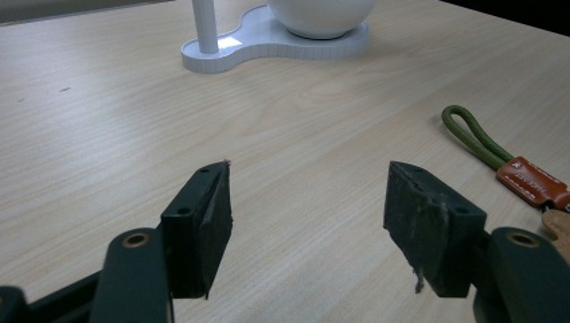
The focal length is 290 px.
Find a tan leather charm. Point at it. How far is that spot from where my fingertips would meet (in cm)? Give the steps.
Where the fingertips would meet: pixel (309, 181), depth ≈ 11.4 cm
Tan leather charm: pixel (535, 185), depth ≈ 18.8 cm
Forward = object depth − fingertip depth = 18.8 − 11.4 = 7.4 cm
Right of the fingertips ≈ 15.4 cm
Down from the fingertips ≈ 0.8 cm
Straight-line distance = √(forward² + right² + down²) = √(7.4² + 15.4² + 0.8²) = 17.1 cm
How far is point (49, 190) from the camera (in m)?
0.179
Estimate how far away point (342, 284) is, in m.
0.147
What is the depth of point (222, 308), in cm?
13.5
